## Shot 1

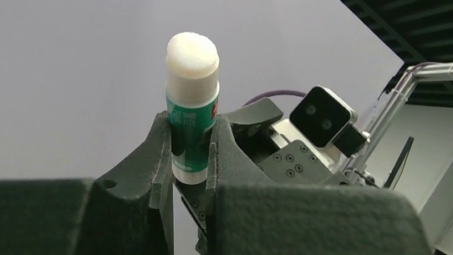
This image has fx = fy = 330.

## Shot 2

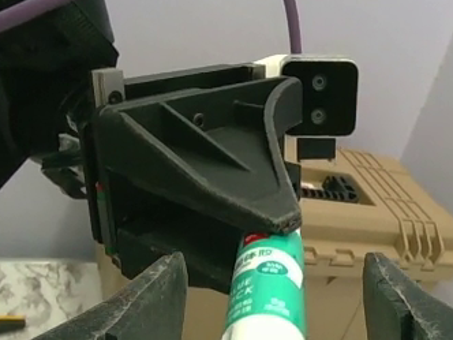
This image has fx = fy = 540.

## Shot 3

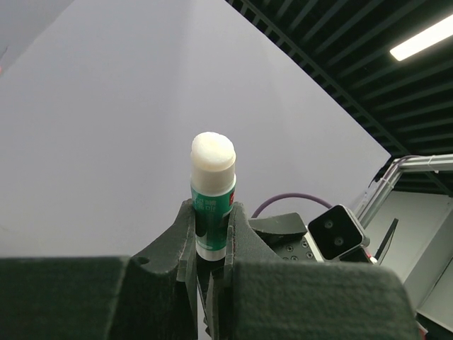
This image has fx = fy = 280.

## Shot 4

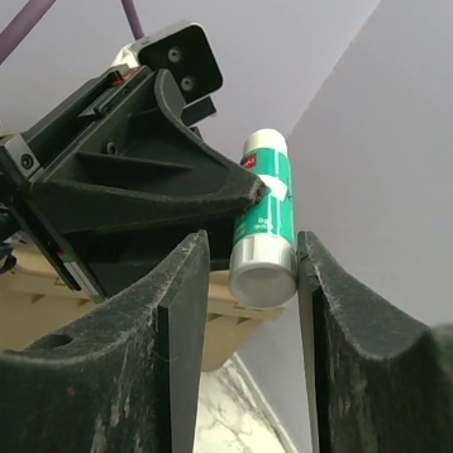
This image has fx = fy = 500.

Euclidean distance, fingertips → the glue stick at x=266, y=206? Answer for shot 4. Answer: The Euclidean distance from the gripper fingertips to the glue stick at x=266, y=206 is 1.4 cm.
